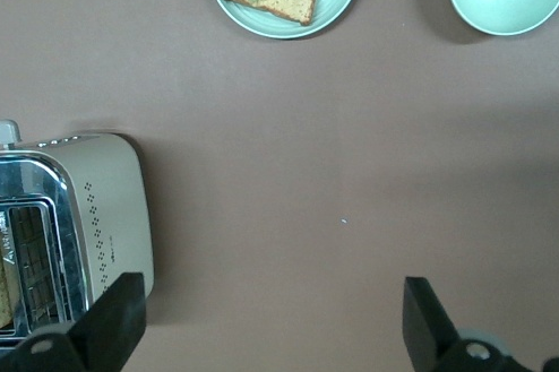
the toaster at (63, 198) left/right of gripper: left
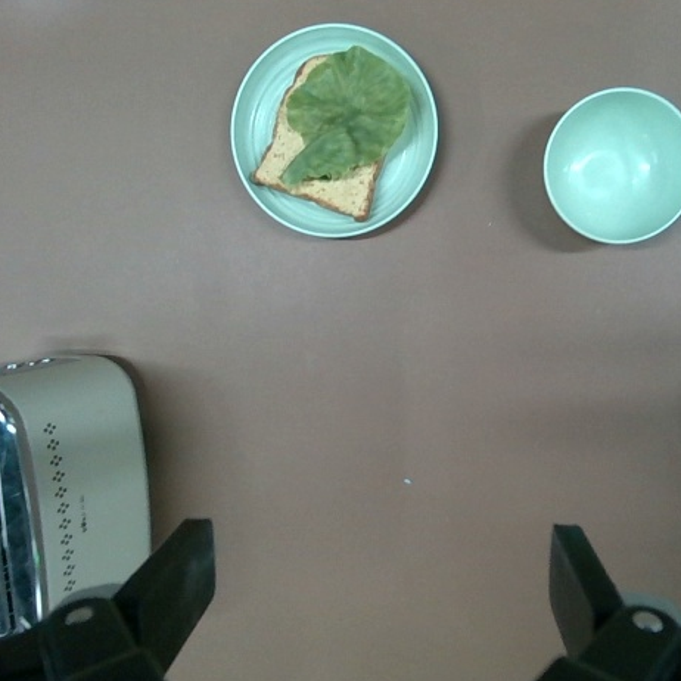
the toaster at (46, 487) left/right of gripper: left
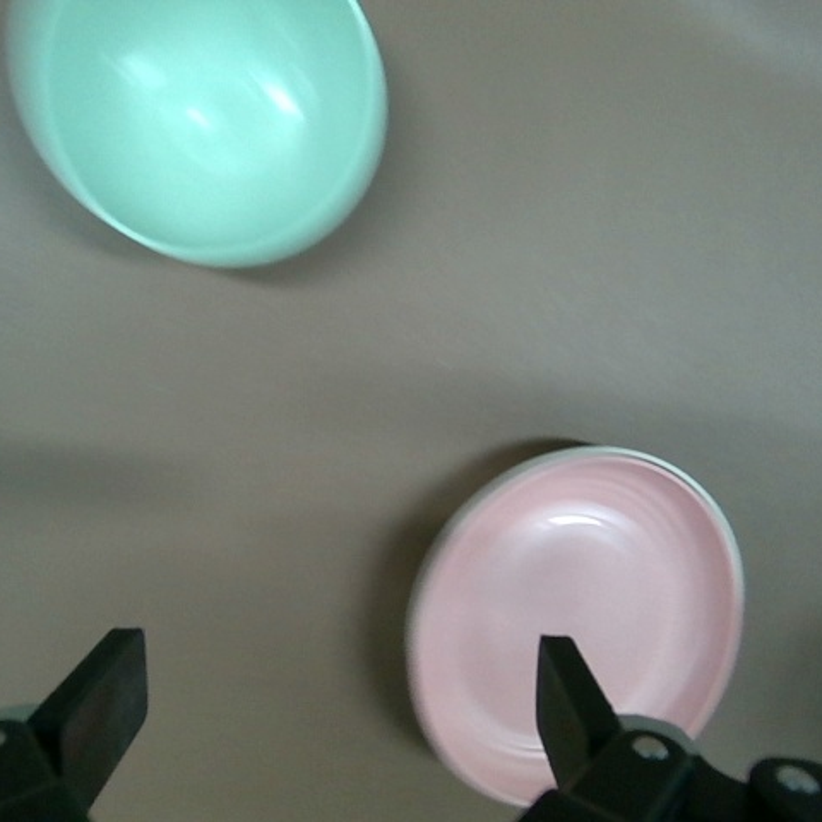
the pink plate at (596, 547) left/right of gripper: right
